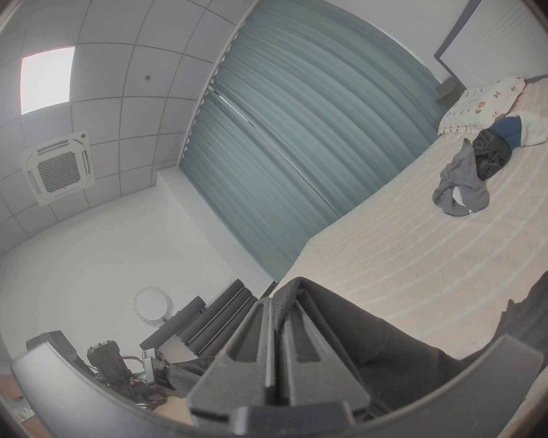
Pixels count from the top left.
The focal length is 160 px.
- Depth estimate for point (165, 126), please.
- It's roughly 197.2 centimetres from the lens.
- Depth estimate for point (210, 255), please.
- It's roughly 260.7 centimetres from the lens.
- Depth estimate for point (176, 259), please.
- It's roughly 236.5 centimetres from the lens.
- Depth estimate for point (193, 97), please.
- It's roughly 189.9 centimetres from the lens.
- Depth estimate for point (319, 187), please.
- It's roughly 177.9 centimetres from the lens.
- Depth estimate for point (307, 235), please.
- It's roughly 209.8 centimetres from the lens.
